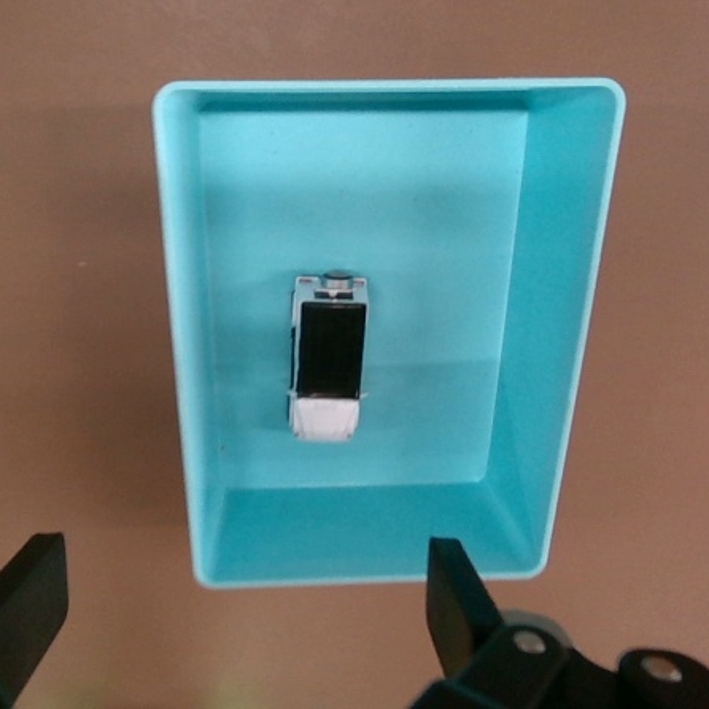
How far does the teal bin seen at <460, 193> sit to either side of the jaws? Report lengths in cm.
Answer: Roughly 12.8 centimetres to the right.
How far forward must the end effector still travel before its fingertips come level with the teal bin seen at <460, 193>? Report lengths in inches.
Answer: Approximately 10.7 inches.
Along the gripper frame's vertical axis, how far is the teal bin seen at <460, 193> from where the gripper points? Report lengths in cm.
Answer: Go 12.3 centimetres up.
